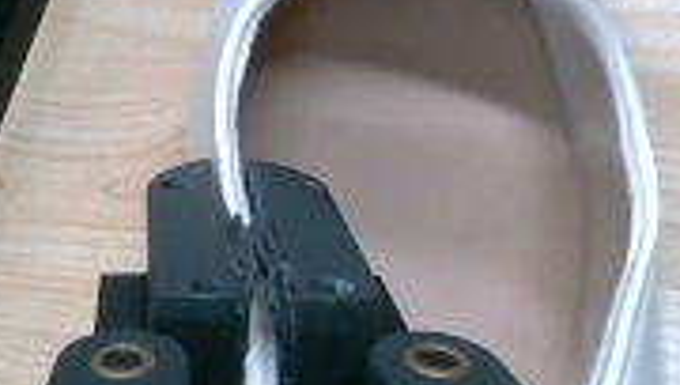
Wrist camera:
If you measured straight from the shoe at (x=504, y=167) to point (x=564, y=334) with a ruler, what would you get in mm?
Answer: Around 36mm
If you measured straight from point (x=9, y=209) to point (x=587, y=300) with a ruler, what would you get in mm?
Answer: Around 129mm
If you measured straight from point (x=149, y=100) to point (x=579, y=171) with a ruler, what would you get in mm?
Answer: Around 98mm
